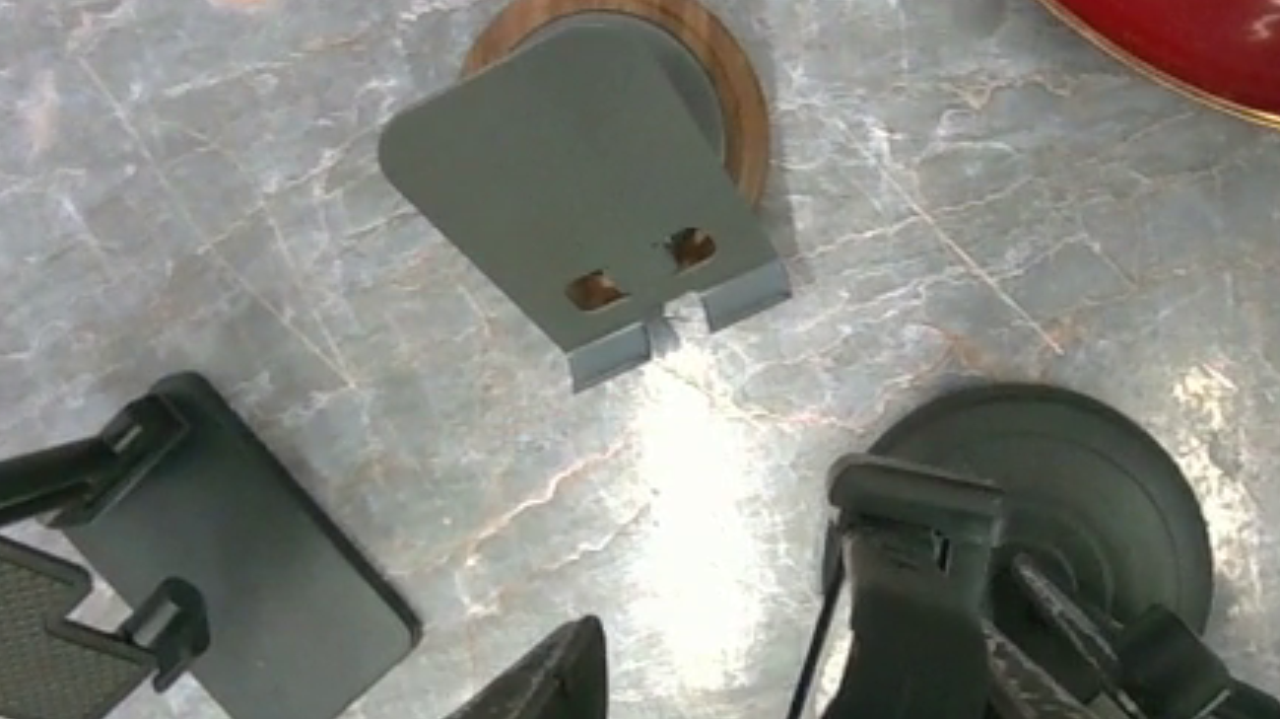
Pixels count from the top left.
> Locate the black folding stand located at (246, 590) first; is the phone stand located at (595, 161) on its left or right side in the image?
Right
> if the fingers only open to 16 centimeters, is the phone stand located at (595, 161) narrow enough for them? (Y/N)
Y
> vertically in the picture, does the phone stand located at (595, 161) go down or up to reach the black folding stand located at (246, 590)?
Down
